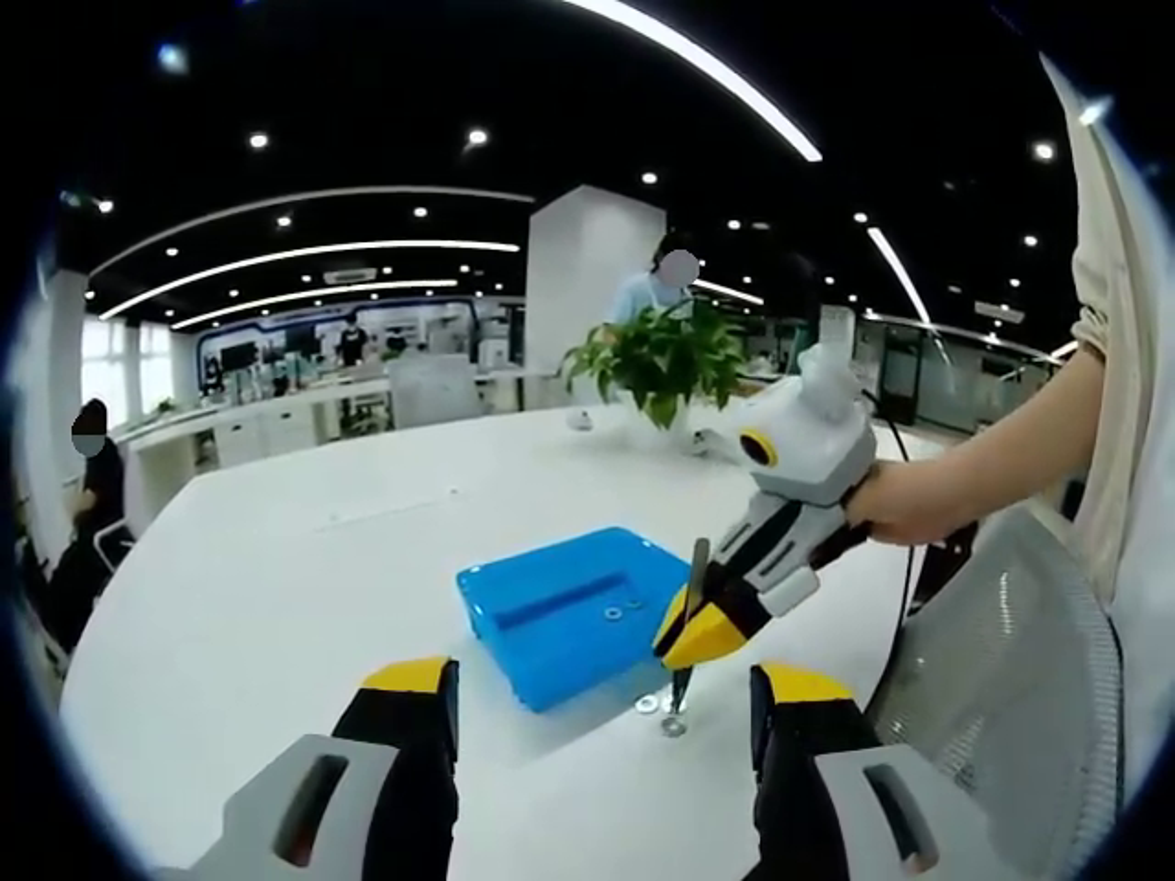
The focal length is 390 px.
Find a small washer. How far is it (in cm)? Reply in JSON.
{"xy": [674, 725], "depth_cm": 21.4}
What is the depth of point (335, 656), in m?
0.235
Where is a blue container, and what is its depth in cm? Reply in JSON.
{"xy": [551, 635], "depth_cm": 29.4}
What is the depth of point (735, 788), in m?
0.163
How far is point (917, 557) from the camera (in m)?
0.398
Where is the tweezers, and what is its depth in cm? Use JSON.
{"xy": [698, 571], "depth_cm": 21.4}
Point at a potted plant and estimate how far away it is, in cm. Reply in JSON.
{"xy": [661, 360], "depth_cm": 69.8}
